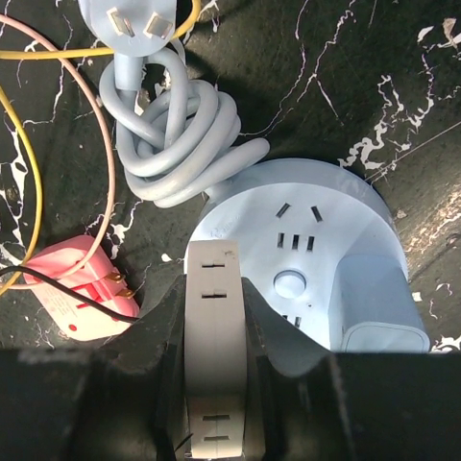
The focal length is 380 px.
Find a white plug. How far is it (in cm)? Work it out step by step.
Position in the image: (136, 28)
Endpoints: (90, 28), (174, 28)
Size in the image = 174 - 90 = 84 px
True size ≈ 3.2 cm
Distance = focal length × true size / size in the image = 380 × 3.2 / 84 = 14.5 cm
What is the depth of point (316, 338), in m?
0.184
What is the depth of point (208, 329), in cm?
10.4
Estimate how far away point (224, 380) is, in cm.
9.8
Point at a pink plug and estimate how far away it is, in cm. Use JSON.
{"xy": [98, 280], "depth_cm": 21.8}
